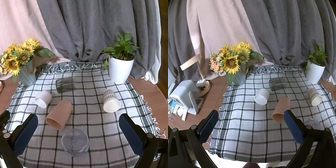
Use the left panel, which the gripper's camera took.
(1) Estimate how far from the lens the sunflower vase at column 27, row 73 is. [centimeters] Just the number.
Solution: 51.2
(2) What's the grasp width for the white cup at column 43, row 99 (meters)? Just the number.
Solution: 0.065
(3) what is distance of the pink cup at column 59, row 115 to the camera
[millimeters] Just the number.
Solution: 338
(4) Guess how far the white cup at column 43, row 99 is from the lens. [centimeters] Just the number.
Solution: 40.7
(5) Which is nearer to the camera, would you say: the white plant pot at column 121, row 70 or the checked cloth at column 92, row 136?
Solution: checked cloth
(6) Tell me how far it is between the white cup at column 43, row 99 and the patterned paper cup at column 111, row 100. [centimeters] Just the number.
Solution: 28.0
